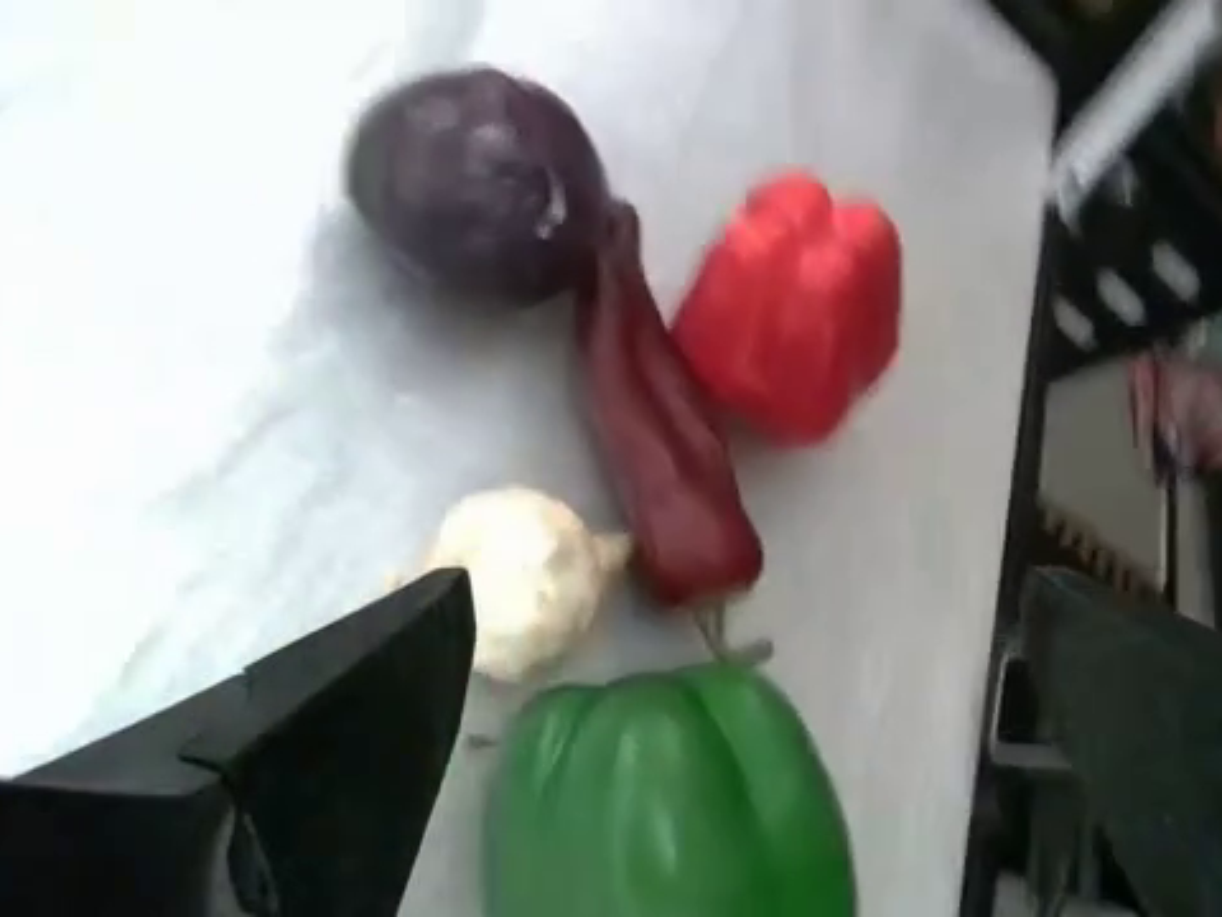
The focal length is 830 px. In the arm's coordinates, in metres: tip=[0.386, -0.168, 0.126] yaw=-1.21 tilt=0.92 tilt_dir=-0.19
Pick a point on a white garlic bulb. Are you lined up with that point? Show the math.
White garlic bulb: at (518, 571)
Spot straight below the gripper: (426, 705)
Offset right in the picture ≈ 0.003 m
Offset up in the picture ≈ 0.025 m
Picture right, in the arm's axes = (cos(yaw), sin(yaw)) = (cos(-1.21), sin(-1.21)) = (0.353, -0.936)
Picture up, in the arm's axes = (-sin(yaw), cos(yaw)) = (0.936, 0.353)
Move = offset right × picture right + offset up × picture up = 0.003 × (0.353, -0.936) + 0.025 × (0.936, 0.353) = (0.024, 0.006) m
New position = tip + move = (0.386, -0.168) + (0.024, 0.006) = (0.410, -0.162) m
Distance to move = √(0.024² + 0.006²) = 0.025 m
Lined up (within 0.02 m)? 0.025 ≥ 0.02, so no
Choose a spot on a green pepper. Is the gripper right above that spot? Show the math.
Green pepper: at (665, 803)
Spot straight below the gripper: (426, 705)
Offset right in the picture ≈ 0.026 m
Offset up in the picture ≈ -0.024 m
Picture right, in the arm's axes = (cos(yaw), sin(yaw)) = (cos(-1.21), sin(-1.21)) = (0.353, -0.936)
Picture up, in the arm's axes = (-sin(yaw), cos(yaw)) = (0.936, 0.353)
Move = offset right × picture right + offset up × picture up = 0.026 × (0.353, -0.936) + (-0.024) × (0.936, 0.353) = (-0.013, -0.033) m
New position = tip + move = (0.386, -0.168) + (-0.013, -0.033) = (0.373, -0.201) m
Distance to move = √((-0.013)² + (-0.033)²) = 0.035 m
Lined up (within 0.02 m)? 0.035 ≥ 0.02, so no
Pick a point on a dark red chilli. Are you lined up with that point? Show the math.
Dark red chilli: at (658, 434)
Spot straight below the gripper: (426, 705)
Offset right in the picture ≈ 0.044 m
Offset up in the picture ≈ 0.072 m
Picture right, in the arm's axes = (cos(yaw), sin(yaw)) = (cos(-1.21), sin(-1.21)) = (0.353, -0.936)
Picture up, in the arm's axes = (-sin(yaw), cos(yaw)) = (0.936, 0.353)
Move = offset right × picture right + offset up × picture up = 0.044 × (0.353, -0.936) + 0.072 × (0.936, 0.353) = (0.083, -0.016) m
New position = tip + move = (0.386, -0.168) + (0.083, -0.016) = (0.469, -0.184) m
Distance to move = √(0.083² + (-0.016)²) = 0.085 m
Lined up (within 0.02 m)? 0.085 ≥ 0.02, so no
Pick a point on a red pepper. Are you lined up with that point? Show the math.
Red pepper: at (793, 301)
Spot straight below the gripper: (426, 705)
Offset right in the picture ≈ 0.065 m
Offset up in the picture ≈ 0.104 m
Picture right, in the arm's axes = (cos(yaw), sin(yaw)) = (cos(-1.21), sin(-1.21)) = (0.353, -0.936)
Picture up, in the arm's axes = (-sin(yaw), cos(yaw)) = (0.936, 0.353)
Move = offset right × picture right + offset up × picture up = 0.065 × (0.353, -0.936) + 0.104 × (0.936, 0.353) = (0.120, -0.024) m
New position = tip + move = (0.386, -0.168) + (0.120, -0.024) = (0.506, -0.192) m
Distance to move = √(0.120² + (-0.024)²) = 0.122 m
Lined up (within 0.02 m)? 0.122 ≥ 0.02, so no
